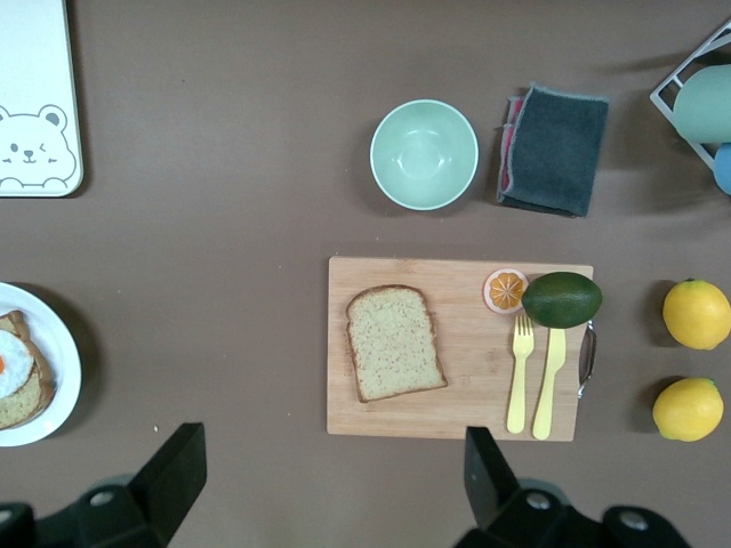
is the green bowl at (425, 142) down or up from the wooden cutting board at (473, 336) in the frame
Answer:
up
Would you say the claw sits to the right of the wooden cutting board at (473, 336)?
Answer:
no
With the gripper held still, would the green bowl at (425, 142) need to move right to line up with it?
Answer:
no
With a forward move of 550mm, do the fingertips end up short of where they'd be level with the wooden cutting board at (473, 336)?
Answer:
no
